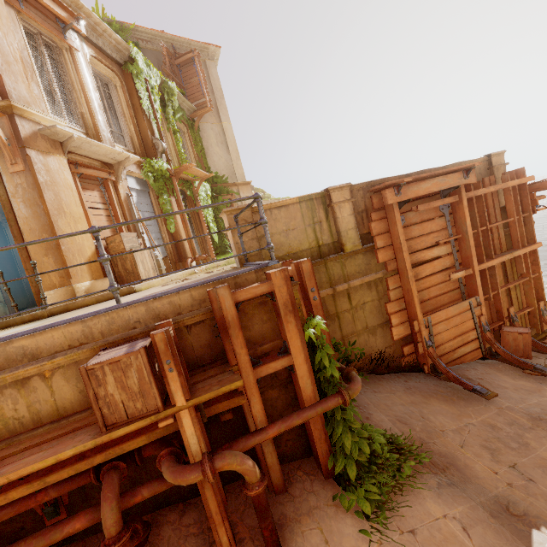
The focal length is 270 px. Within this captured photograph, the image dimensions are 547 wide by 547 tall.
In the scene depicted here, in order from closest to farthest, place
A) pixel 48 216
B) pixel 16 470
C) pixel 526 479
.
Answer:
pixel 16 470
pixel 526 479
pixel 48 216

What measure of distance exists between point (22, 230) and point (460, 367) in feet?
35.0

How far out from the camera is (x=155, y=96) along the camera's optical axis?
12000 millimetres

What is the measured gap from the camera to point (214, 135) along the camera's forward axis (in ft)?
56.3

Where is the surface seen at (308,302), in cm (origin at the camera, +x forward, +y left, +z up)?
(403, -52, -43)

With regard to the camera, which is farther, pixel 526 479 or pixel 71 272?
pixel 71 272

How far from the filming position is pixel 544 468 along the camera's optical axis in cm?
378

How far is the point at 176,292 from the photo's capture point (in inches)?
135

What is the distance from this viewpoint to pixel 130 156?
8.94 meters

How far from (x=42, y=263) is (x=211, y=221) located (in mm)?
9199

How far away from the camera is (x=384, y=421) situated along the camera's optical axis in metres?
4.71

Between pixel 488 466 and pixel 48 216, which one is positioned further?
pixel 48 216

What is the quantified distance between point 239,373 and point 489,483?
144 inches

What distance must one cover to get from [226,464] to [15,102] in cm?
832

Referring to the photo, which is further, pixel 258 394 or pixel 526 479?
pixel 526 479

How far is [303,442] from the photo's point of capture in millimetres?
3916

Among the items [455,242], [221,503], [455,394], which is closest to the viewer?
[221,503]

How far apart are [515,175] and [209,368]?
9.60 meters

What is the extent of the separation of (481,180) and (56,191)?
437 inches

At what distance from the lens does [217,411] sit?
3.20 m

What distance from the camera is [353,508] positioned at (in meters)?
3.35

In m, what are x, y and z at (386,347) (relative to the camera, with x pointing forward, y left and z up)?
(6.64, -2.75, -1.79)

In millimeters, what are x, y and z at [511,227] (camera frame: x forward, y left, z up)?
(7598, -6612, 1270)
